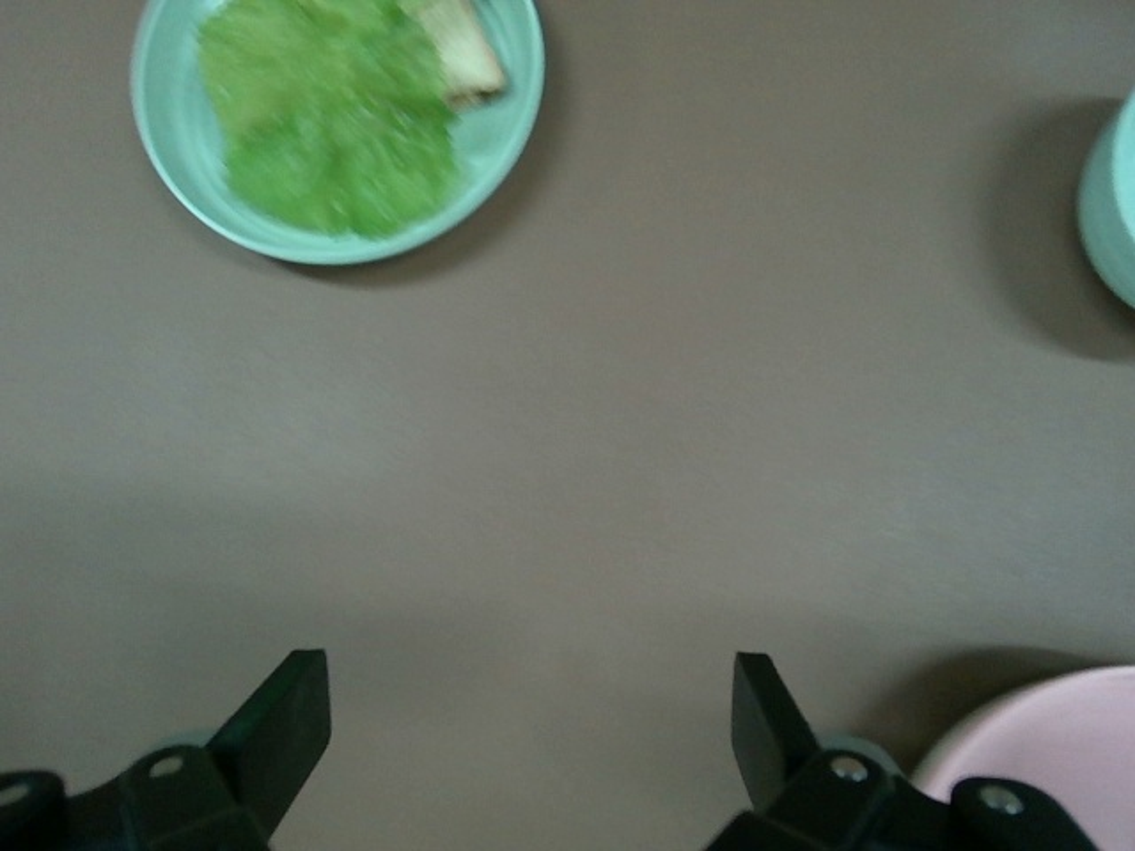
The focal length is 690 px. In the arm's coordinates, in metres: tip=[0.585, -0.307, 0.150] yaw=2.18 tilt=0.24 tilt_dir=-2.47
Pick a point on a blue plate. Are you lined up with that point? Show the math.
Blue plate: pixel (174, 116)
Where the gripper would land: (558, 620)
Error right in the image ≈ -0.185 m
Error up in the image ≈ 0.246 m
Image right, in the arm's axes = (cos(yaw), sin(yaw)) = (cos(2.18), sin(2.18)) = (-0.572, 0.820)
Image up, in the arm's axes = (-sin(yaw), cos(yaw)) = (-0.820, -0.572)
Move = error right · image right + error up · image up = -0.185 · (-0.572, 0.820) + 0.246 · (-0.820, -0.572) = (-0.096, -0.292) m
New position = tip + move = (0.585, -0.307) + (-0.096, -0.292) = (0.489, -0.599) m
Distance to move = √((-0.096)² + (-0.292)²) = 0.307 m
Lined up (within 0.02 m)? 0.307 ≥ 0.02, so no
